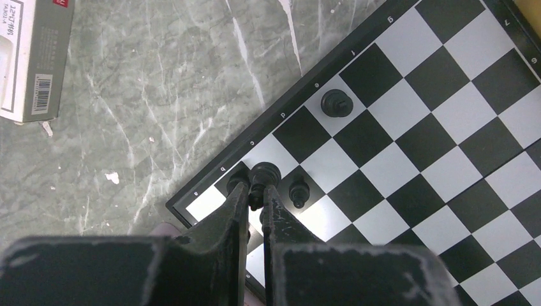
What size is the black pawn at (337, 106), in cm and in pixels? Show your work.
Physical span ≈ 1.9 cm
Endpoints: (337, 89), (337, 116)
Apparent span = 116 - 89 = 27 px
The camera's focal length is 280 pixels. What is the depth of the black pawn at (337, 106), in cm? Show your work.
Depth = focal length * physical span / apparent span = 280 * 1.9 / 27 = 19.7 cm
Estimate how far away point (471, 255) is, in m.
0.214
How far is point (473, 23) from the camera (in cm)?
17.8
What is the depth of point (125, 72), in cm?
22.3
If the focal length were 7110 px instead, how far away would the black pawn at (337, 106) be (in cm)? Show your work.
Depth = focal length * physical span / apparent span = 7110 * 1.9 / 27 = 500.3 cm
